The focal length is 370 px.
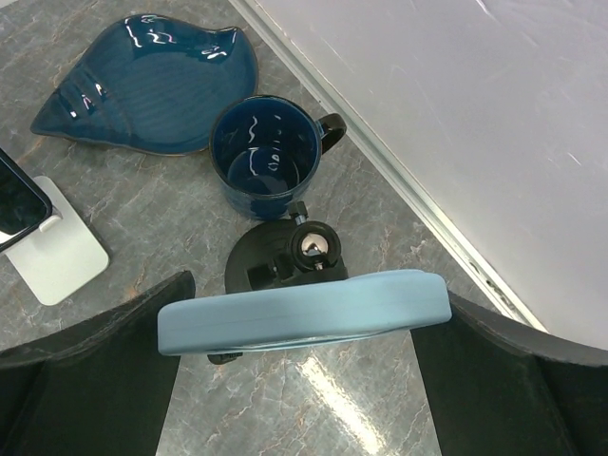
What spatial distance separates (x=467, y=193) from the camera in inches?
14.64

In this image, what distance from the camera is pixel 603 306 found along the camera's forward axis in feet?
1.06

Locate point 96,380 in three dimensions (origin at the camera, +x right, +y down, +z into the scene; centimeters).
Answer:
(-4.5, 3.3, 8.0)

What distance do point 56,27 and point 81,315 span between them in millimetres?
304

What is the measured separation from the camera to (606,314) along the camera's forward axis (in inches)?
12.85

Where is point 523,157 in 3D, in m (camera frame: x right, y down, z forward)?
(0.178, -0.058, 0.296)

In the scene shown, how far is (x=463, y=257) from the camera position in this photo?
407 millimetres

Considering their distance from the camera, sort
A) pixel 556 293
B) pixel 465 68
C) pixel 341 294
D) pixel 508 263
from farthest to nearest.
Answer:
1. pixel 508 263
2. pixel 556 293
3. pixel 465 68
4. pixel 341 294

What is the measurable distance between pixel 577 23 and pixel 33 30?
0.48m

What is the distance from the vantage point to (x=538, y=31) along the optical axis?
231 mm

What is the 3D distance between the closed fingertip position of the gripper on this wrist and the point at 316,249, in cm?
4.7

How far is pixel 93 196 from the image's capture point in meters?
0.35

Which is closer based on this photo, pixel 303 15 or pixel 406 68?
pixel 406 68

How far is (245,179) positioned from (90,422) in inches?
11.73

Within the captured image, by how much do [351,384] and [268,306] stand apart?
0.915 feet

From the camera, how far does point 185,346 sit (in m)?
0.09

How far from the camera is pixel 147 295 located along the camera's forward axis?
0.12 metres

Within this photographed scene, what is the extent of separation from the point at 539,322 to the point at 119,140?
0.47 metres

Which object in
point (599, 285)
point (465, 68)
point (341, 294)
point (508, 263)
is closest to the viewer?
point (341, 294)

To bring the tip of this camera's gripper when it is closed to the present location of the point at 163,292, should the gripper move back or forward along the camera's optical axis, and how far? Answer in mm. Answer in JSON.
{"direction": "back", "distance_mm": 28}

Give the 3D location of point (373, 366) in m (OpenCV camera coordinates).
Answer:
(0.066, 0.127, 0.342)

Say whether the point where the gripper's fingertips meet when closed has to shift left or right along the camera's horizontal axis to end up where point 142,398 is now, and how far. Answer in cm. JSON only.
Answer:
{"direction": "left", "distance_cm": 4.3}

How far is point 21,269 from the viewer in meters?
0.32

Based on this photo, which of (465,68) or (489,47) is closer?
(489,47)

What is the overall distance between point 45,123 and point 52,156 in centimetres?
3.7

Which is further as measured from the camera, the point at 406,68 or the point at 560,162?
the point at 406,68

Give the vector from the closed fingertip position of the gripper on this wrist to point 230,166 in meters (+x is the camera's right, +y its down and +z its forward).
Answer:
(-0.064, -0.078, 0.193)
